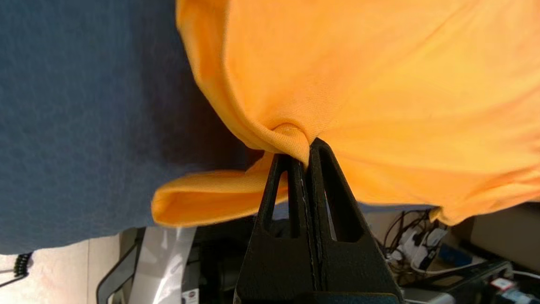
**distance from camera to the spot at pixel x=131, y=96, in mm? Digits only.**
160

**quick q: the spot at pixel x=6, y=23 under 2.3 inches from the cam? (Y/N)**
N

